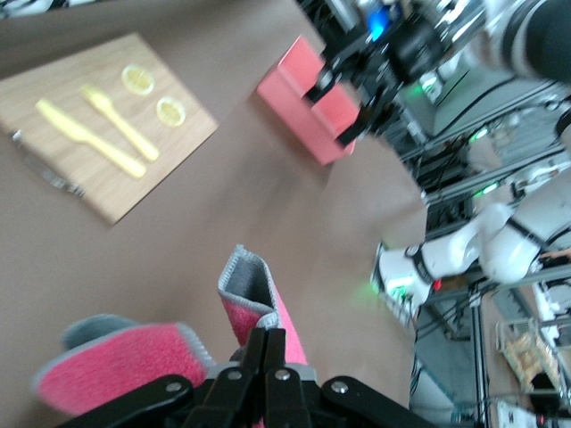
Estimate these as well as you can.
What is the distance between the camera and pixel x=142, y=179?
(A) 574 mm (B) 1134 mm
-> (A) 574 mm
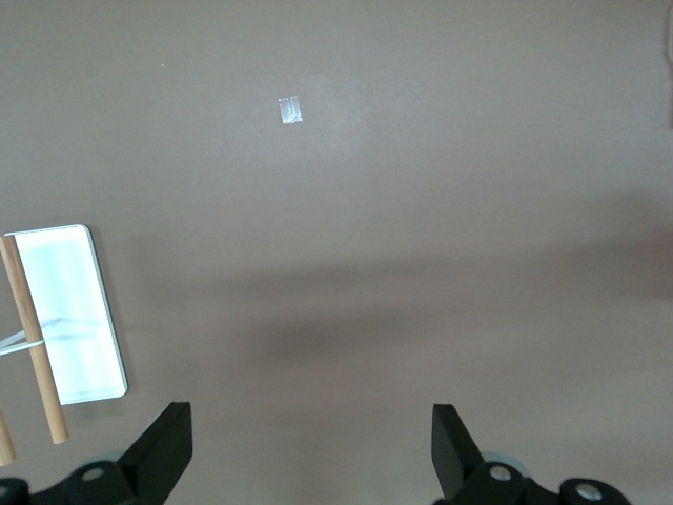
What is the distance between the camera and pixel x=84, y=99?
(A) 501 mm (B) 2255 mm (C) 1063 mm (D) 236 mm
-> (A) 501 mm
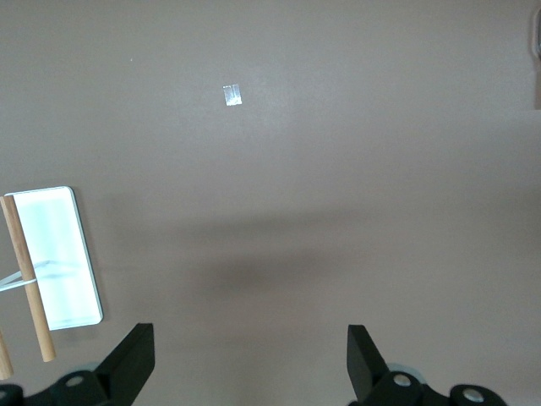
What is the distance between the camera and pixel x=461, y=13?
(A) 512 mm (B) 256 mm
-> (A) 512 mm
